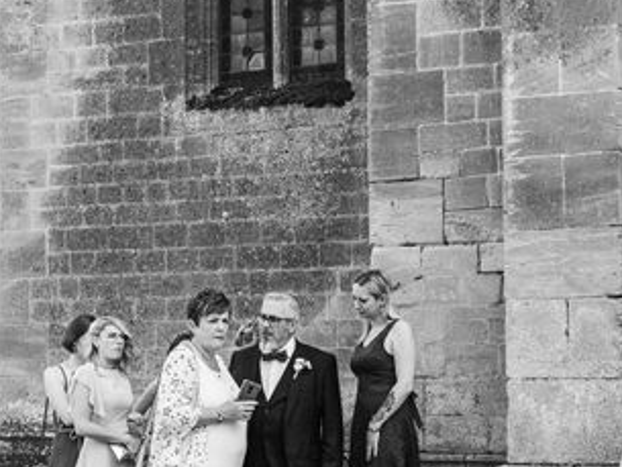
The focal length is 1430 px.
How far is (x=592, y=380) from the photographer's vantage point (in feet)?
23.6

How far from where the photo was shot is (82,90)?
467 inches

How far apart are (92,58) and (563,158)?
5541mm

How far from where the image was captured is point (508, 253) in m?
7.48

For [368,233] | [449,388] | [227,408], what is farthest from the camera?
[368,233]

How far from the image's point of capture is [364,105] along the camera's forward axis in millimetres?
10685

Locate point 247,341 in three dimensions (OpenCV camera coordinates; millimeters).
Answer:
(-469, 805, 10703)

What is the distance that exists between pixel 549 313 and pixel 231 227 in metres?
4.22

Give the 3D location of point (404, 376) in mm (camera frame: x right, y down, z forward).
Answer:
(509, 775, 7744)

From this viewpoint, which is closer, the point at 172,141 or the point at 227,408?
the point at 227,408

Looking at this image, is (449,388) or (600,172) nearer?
(600,172)

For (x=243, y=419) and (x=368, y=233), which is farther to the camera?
(x=368, y=233)

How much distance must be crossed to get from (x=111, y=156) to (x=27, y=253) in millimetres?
1086

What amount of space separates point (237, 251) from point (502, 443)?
315 cm

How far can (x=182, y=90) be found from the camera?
11.5 metres

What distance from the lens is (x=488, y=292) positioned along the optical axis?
28.5ft

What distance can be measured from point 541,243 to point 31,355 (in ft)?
18.9

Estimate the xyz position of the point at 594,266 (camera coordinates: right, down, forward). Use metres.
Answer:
(1.44, 0.17, 7.21)

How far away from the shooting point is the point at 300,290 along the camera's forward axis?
421 inches

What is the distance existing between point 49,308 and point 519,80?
218 inches

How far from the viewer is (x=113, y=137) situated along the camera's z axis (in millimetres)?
11701

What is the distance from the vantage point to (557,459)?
7228mm

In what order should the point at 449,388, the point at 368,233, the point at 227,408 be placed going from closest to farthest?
the point at 227,408 < the point at 449,388 < the point at 368,233
